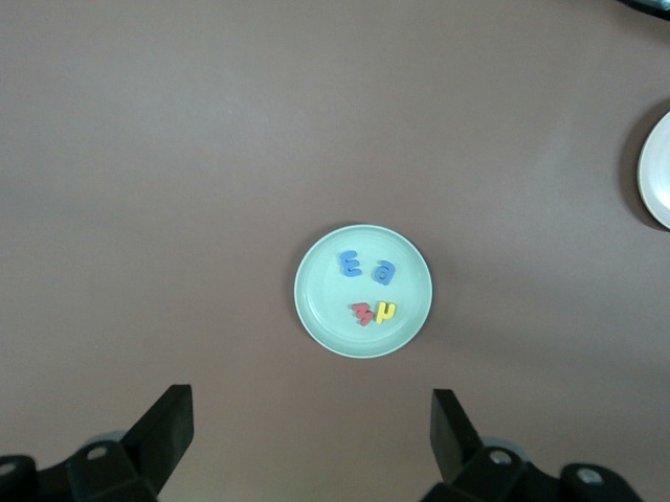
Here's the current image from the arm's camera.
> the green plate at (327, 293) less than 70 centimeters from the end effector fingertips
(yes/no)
yes
